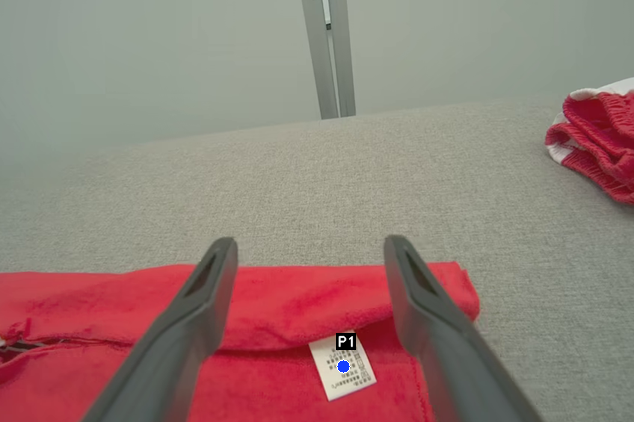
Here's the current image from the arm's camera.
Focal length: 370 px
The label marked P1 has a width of 2.6 cm.
